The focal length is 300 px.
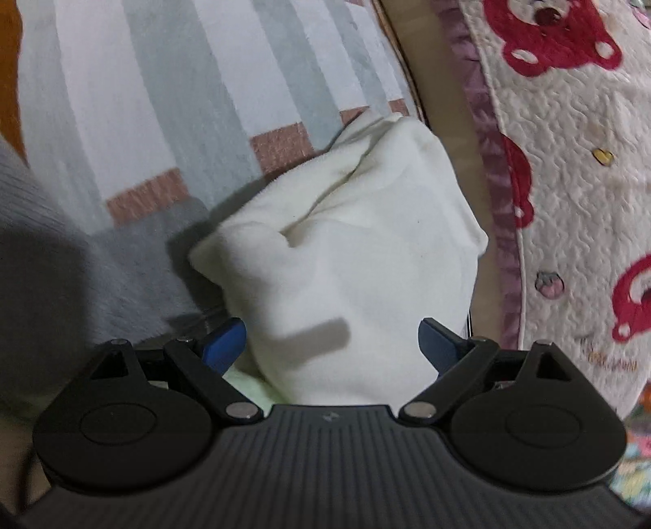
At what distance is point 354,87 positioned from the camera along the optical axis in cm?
32.7

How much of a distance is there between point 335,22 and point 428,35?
0.722 feet

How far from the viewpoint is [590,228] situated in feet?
1.38

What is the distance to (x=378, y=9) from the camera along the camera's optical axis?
1.342ft

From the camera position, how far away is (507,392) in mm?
63

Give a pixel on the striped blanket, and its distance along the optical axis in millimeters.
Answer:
(171,94), 164 millimeters

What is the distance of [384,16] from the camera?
0.42 m

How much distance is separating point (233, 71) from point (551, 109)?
0.49m

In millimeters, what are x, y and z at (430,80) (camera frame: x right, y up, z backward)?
(182, 311, -466)

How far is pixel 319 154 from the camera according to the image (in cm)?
27.4

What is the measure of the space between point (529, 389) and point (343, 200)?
0.491 ft

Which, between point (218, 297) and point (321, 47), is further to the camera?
point (321, 47)

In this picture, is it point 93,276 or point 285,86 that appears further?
point 285,86

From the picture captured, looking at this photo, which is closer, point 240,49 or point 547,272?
point 240,49

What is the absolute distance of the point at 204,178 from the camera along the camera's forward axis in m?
0.19

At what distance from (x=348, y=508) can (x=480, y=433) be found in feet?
0.11

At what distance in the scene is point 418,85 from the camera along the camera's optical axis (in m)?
0.48

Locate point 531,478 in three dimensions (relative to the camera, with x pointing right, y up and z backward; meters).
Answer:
(0.038, -0.042, -0.036)

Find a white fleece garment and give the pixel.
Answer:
[350, 244]
